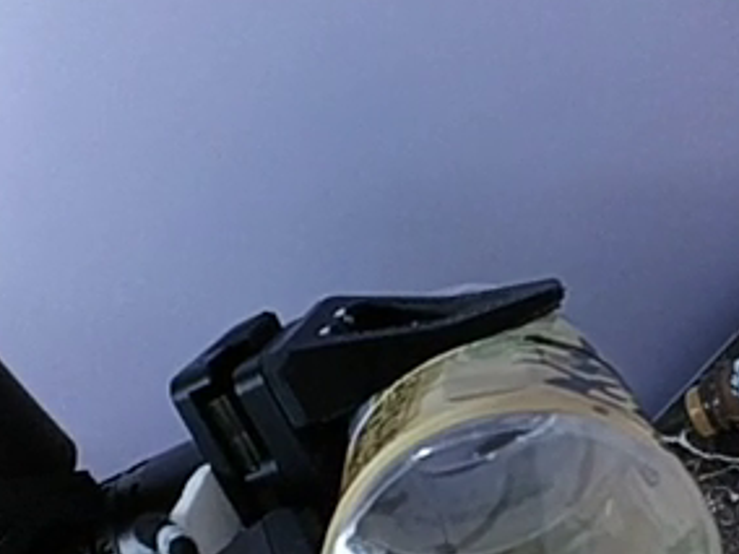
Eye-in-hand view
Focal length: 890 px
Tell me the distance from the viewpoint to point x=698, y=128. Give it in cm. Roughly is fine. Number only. 72
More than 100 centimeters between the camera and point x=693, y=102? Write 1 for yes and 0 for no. 0
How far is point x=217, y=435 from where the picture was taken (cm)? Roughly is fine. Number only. 23
